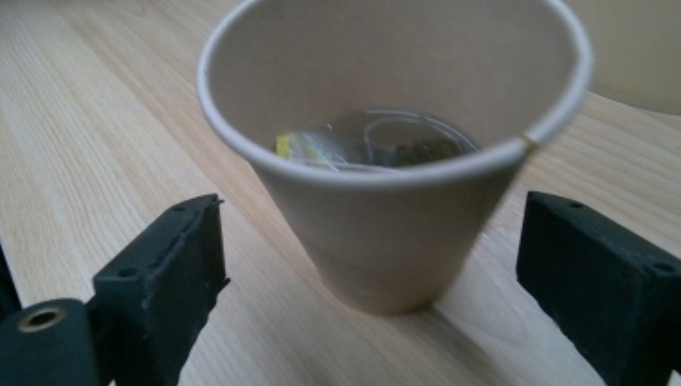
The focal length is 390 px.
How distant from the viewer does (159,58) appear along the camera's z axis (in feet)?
0.763

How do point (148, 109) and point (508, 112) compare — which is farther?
point (148, 109)

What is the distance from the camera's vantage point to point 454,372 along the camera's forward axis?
11.4 cm

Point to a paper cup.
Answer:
(397, 150)

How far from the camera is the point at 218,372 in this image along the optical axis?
0.121 m

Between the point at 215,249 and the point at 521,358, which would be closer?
the point at 215,249

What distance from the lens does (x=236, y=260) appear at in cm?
14.4

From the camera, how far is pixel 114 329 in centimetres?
6.2

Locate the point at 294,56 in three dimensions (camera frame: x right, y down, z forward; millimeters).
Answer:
(-12, -36, 102)

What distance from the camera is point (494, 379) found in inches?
4.42

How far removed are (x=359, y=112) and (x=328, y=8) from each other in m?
0.033

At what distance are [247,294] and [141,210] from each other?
65 millimetres

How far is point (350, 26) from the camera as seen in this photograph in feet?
0.344

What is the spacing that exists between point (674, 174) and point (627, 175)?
0.053 ft

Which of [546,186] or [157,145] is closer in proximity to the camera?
[546,186]

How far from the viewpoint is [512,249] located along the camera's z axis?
136mm

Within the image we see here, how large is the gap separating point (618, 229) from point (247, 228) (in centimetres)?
11.8

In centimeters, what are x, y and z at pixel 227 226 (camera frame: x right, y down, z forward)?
(-4.4, 1.3, 15.4)
